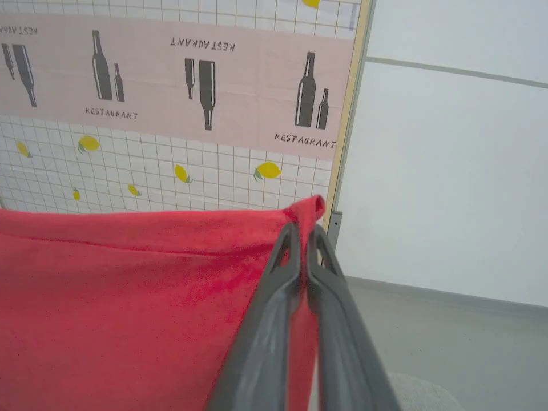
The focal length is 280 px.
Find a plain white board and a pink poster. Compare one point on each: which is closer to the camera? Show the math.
Plain white board: at (499, 194), depth ≈ 94.2 cm
Pink poster: at (230, 86), depth ≈ 76.2 cm
Depths: 76.2 < 94.2
Closer to the camera: pink poster
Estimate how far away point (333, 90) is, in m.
0.74
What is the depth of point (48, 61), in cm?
78.7
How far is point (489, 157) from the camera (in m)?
0.89
